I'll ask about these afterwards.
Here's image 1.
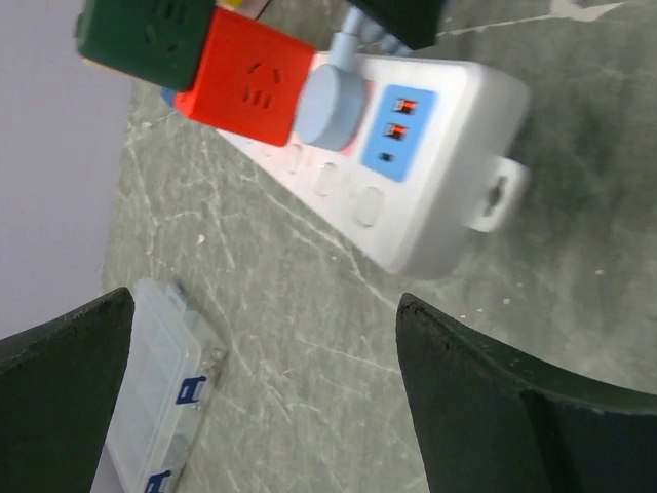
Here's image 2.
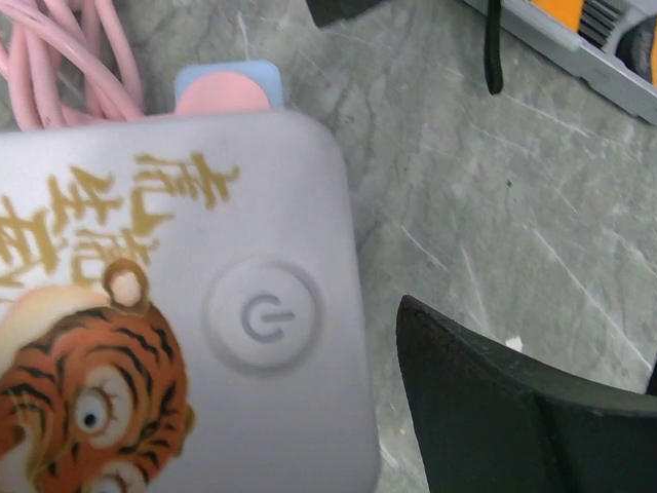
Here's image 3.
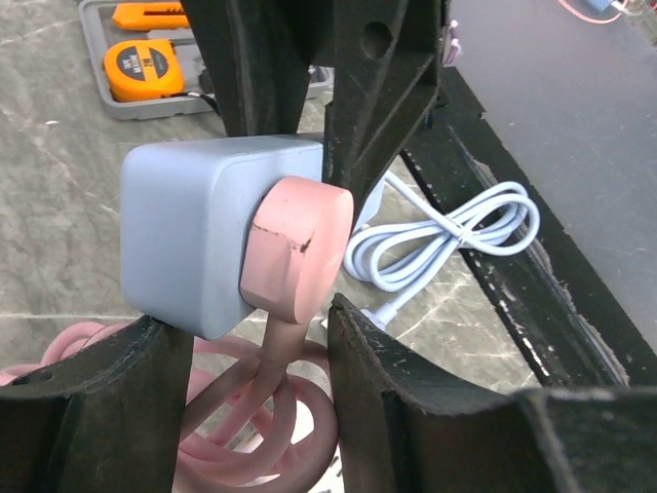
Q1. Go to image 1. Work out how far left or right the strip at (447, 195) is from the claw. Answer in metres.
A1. 0.064 m right.

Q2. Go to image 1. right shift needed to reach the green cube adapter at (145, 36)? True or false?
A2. False.

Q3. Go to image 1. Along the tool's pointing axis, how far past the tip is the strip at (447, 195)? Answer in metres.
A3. Approximately 0.032 m.

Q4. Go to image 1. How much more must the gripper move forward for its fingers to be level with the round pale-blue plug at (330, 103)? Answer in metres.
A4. Approximately 0.085 m.

